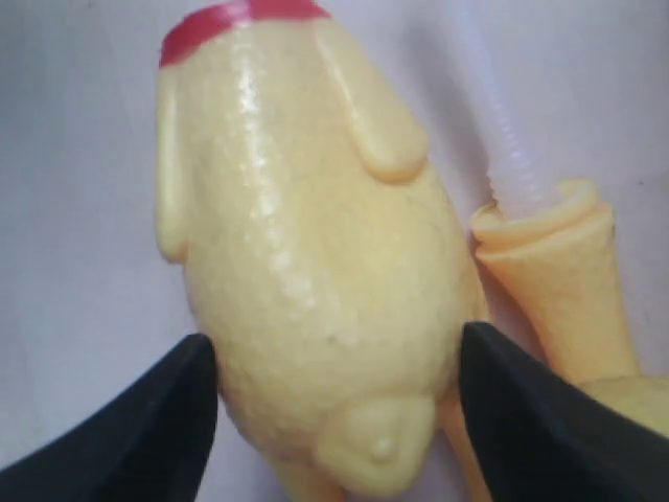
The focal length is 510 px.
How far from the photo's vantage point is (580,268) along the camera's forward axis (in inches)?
5.86

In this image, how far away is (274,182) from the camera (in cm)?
10.6

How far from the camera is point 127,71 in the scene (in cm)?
17.6

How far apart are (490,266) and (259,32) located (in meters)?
0.097

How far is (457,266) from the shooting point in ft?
0.392

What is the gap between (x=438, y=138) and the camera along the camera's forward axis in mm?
176

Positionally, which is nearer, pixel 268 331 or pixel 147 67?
pixel 268 331

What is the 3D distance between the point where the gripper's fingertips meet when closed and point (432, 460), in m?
0.087

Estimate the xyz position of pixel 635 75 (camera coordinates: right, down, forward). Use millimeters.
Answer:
(103, -52, 177)

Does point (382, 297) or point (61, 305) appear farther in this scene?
point (61, 305)

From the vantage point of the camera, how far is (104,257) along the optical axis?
0.180 m

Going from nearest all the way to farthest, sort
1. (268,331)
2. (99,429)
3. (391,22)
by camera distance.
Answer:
(99,429), (268,331), (391,22)

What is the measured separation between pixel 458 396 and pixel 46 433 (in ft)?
0.489

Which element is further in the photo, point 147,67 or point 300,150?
point 147,67

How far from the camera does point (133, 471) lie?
75 mm

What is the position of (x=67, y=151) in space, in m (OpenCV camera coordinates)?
(-0.091, -0.027, 0.178)

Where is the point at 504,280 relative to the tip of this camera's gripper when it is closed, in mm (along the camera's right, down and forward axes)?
(52, -18, 40)

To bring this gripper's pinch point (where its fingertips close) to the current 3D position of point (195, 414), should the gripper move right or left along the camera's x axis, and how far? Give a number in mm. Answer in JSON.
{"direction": "left", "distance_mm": 29}

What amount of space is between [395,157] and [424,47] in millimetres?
77

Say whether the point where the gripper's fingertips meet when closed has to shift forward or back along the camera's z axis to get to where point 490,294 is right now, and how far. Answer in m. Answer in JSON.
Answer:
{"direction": "forward", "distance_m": 0.058}

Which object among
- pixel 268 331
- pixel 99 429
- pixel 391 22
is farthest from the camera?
pixel 391 22

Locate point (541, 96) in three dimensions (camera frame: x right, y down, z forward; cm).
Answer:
(7.1, -4.5, 17.7)

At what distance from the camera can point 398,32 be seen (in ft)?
0.575

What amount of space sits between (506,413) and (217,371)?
0.199ft

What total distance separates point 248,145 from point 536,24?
0.123 meters

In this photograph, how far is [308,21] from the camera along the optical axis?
11.5cm
